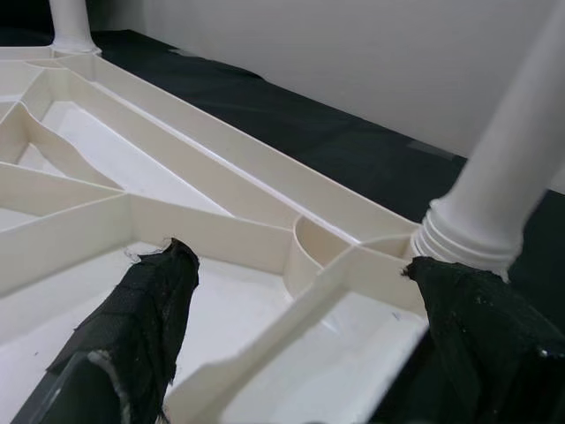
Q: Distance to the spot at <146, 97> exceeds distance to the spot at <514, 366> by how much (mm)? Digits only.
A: 303
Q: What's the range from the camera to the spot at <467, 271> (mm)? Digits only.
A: 83
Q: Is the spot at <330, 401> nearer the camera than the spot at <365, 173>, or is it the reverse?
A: spot at <330, 401>
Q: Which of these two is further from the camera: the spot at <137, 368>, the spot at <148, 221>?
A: spot at <148, 221>
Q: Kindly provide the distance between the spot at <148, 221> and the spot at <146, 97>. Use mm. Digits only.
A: 219
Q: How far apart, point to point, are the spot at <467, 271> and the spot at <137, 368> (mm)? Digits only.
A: 73
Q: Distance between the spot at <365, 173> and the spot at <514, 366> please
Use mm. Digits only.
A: 317
